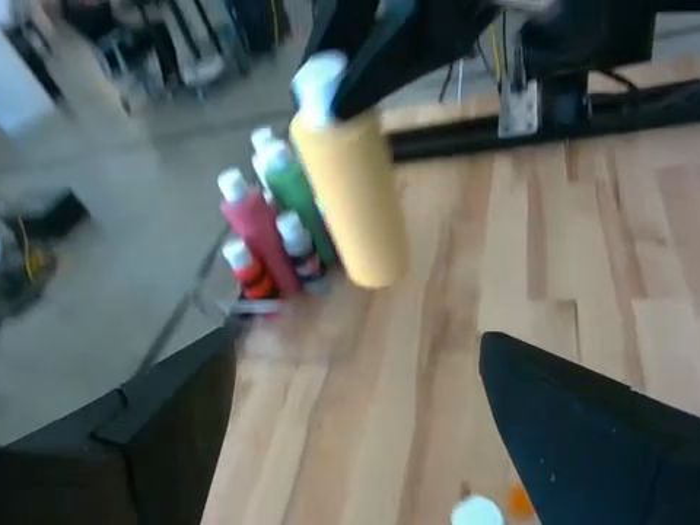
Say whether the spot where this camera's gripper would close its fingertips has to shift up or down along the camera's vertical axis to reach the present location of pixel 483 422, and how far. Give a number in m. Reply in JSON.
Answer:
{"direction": "down", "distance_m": 0.113}

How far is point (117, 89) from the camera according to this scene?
466.5 cm

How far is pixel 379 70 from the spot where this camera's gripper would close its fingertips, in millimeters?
164

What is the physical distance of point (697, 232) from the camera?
475mm

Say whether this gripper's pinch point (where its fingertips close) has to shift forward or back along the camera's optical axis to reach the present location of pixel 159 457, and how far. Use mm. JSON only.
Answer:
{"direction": "back", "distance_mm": 43}

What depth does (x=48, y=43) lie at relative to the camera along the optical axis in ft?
15.953

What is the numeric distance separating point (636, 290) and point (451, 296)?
166 mm

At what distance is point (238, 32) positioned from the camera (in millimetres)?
4200

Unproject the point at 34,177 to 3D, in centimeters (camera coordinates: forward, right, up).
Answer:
(389.7, -274.5, 74.3)

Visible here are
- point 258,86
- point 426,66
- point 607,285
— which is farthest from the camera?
point 258,86

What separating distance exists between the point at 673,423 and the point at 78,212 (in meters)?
3.478

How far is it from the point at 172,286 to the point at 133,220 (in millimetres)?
870

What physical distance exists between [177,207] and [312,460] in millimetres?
2571

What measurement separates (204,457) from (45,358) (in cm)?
244.6

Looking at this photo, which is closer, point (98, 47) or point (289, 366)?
point (289, 366)

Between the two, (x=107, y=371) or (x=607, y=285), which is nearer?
(x=607, y=285)

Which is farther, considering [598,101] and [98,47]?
[98,47]

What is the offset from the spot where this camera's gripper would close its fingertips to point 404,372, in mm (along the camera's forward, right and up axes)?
(346, 49, -85)

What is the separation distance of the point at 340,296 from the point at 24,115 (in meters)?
5.586

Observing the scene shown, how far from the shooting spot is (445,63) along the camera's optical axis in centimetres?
24.4

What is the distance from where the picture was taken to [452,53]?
0.241 metres

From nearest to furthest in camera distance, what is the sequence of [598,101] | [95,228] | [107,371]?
[598,101] → [107,371] → [95,228]

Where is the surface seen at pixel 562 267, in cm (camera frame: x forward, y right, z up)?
(49.3, 21.3, -0.5)

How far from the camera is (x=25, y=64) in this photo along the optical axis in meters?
4.549

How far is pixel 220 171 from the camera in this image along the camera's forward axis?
114.77 inches

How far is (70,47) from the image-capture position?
5066mm

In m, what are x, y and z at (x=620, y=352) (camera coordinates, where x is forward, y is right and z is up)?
(0.409, 0.226, -0.075)
